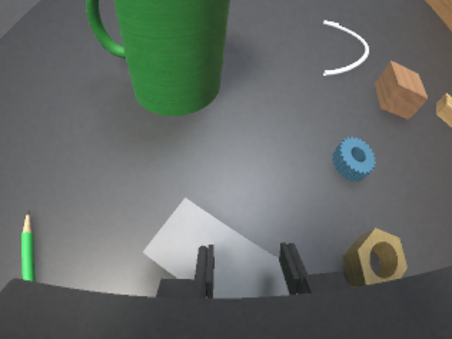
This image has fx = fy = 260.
Along the gripper's pointing direction, would point x=258, y=63 lie beyond a 9.1in advance?
Options: Yes | No
-> No
The mug right of the gripper?
Options: No | Yes
-> No
How far do I shift left or right to line up with the nut?
Options: right by 4in | left by 4in
-> right by 4in
